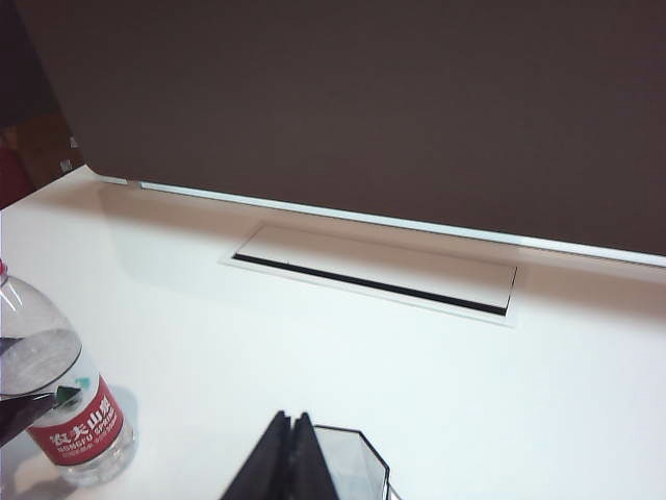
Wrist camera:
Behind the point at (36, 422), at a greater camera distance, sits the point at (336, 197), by 35 centimetres.
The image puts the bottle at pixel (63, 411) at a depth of 35 centimetres.
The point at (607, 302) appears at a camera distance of 53 centimetres.
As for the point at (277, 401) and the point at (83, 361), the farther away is the point at (277, 401).
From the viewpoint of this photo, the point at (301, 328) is 54 centimetres away.
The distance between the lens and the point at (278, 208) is 77 centimetres.
